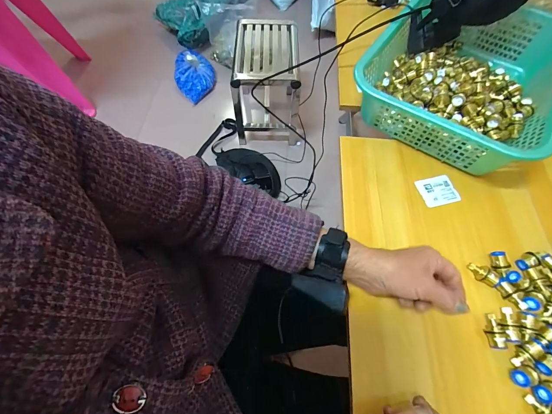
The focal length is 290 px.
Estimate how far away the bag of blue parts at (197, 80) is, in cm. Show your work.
Endpoints: (194, 50), (194, 105)
Real span ≈ 23.7 cm
Apparent span = 105 - 50 = 55 px
Depth = focal length · real span / apparent span = 290 · 23.7 / 55 = 125.0 cm
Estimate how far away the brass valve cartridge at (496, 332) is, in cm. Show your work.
Endpoints: (488, 314), (499, 350)
Real span ≈ 4.6 cm
Apparent span = √((499 - 488)² + (350 - 314)²) = 38 px
Depth = focal length · real span / apparent span = 290 · 4.6 / 38 = 35.1 cm
